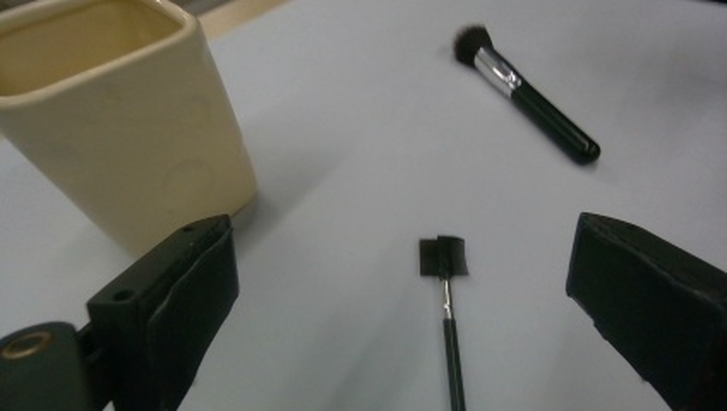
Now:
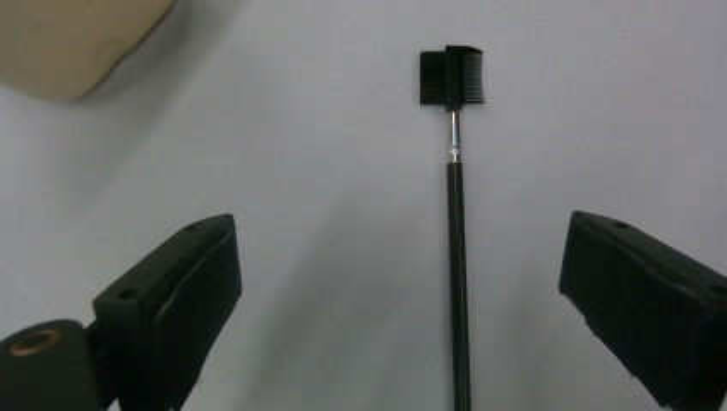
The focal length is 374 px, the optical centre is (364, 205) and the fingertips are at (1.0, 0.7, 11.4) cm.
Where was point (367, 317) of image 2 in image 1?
out of view
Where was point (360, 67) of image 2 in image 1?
[375, 249]
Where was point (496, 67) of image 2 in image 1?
[476, 253]
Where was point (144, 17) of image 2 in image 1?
[227, 209]
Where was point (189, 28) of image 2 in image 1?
[255, 217]
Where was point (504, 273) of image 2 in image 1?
out of view
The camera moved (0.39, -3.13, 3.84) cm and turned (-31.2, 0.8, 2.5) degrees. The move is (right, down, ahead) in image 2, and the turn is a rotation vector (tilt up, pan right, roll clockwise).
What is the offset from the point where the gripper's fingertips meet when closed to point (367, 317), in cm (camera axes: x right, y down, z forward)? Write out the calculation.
Same point in image 1: out of view, so can't triangulate
Depth: about 14.1 cm
Right of the camera = (x - centre x) * depth / focal length = (367 - 364) * 14.1 / 374 = 0.1 cm
Down from the camera = (y - centre y) * depth / focal length = (317 - 205) * 14.1 / 374 = 4.2 cm
Offset = (right, down, depth) - fingertips = (0.1, 4.2, 14.1) - (1.0, 0.7, 11.4) = (-0.9, 3.5, 2.7) cm
Between the fingers? no
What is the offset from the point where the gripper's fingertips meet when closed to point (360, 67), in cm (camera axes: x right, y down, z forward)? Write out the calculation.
Same point in image 1: (375, 249)
Lens distortion: small
Corrected for the turn = (375, 249) rotated by (31.2, -0.8, -2.5) degrees = (368, 34)
Parallax in y = 34 - 67 = -33 px
Pixels from centre = 34 - 205 = -171 px
Depth = (focal length * move down - pixels from centre * move ahead) / parallax = (374 * (-3.13) - (-171) * 3.84) / (-33) = (-1170.62 - (-656.64)) / (-33) = -513.98 / (-33) = 15.6 cm
Right of the camera = (x - centre x) * depth / focal length = (360 - 364) * 15.6 / 374 = -0.2 cm
Down from the camera = (y - centre y) * depth / focal length = (67 - 205) * 15.6 / 374 = -5.8 cm
Offset = (right, down, depth) - fingertips = (-0.2, -5.8, 15.6) - (1.0, 0.7, 11.4) = (-1.2, -6.5, 4.2) cm
Between the fingers? no
